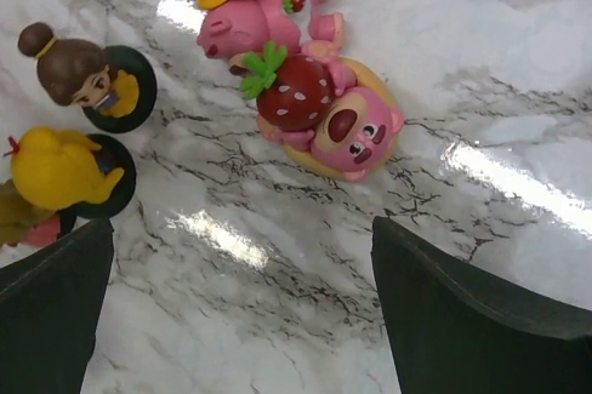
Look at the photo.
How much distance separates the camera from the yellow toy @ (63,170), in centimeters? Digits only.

20.6

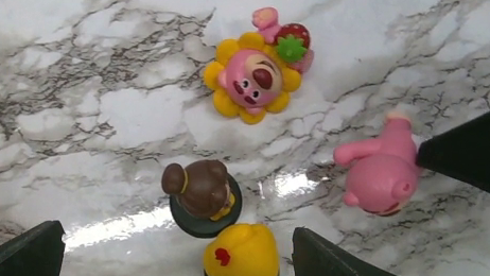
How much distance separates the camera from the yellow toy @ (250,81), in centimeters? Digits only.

24.8

